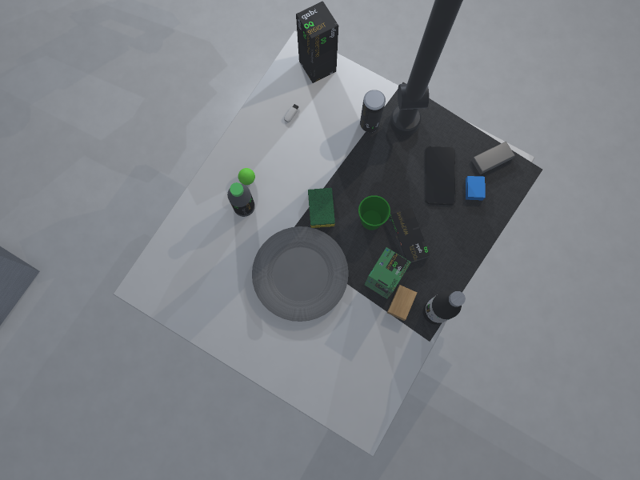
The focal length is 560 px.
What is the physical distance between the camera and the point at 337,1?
2432 mm

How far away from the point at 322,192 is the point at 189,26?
4.603ft

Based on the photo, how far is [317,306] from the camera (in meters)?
1.343

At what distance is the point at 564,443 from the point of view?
1.992m

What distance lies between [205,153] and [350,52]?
74.6 centimetres

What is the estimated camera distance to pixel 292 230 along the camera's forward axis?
138.4 centimetres

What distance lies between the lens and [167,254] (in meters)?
1.387

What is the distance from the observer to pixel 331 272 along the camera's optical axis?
4.489 ft

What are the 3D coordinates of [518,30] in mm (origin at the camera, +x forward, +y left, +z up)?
(2397, -849, 897)

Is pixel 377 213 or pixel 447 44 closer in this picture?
pixel 377 213

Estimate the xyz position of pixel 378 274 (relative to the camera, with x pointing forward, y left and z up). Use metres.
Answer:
(1.249, -0.129, -0.077)

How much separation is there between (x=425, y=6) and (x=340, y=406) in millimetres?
1837

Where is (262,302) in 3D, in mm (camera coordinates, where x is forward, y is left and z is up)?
(1339, 138, -150)

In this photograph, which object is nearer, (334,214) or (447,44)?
(334,214)

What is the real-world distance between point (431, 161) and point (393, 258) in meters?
0.326

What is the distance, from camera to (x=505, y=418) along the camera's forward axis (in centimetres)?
201.3

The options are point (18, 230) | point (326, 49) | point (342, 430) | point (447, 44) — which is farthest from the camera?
point (447, 44)

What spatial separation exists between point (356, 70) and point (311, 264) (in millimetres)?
545

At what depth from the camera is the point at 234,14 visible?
241.7 centimetres

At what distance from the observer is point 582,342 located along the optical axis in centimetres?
207.8

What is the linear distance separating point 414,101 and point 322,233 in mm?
383

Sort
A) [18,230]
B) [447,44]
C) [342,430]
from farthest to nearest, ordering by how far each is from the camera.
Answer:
1. [447,44]
2. [18,230]
3. [342,430]
